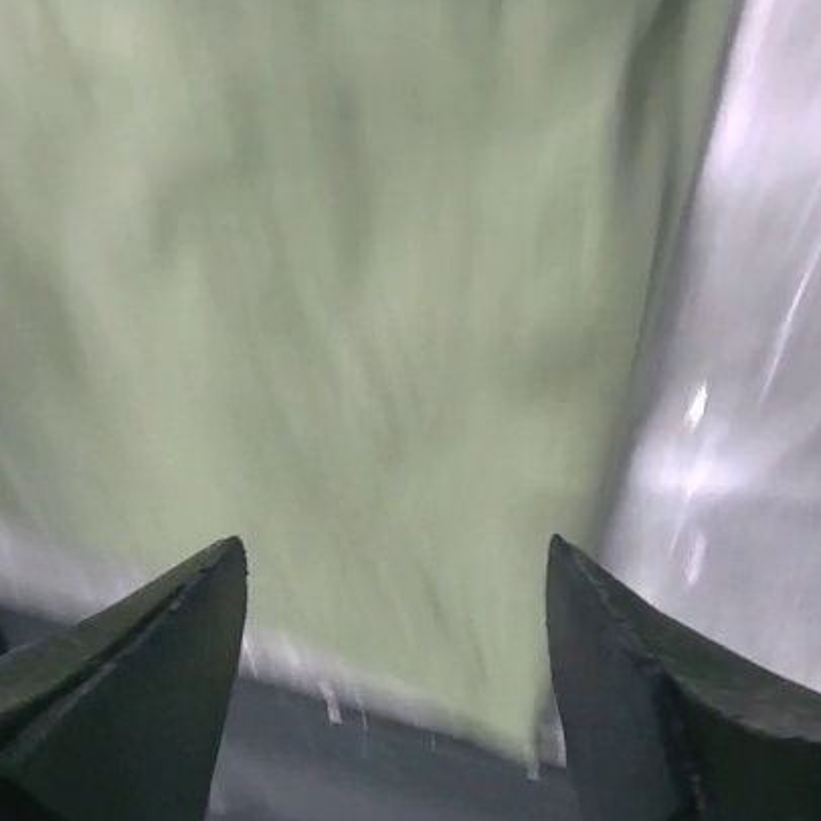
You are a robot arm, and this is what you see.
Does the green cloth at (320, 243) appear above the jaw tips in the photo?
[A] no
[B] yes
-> B
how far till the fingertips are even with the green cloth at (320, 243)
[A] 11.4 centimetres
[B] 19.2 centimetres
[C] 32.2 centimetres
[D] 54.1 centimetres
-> A
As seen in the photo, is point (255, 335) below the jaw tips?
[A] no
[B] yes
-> A
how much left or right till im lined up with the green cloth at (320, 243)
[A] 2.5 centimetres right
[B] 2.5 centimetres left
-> B
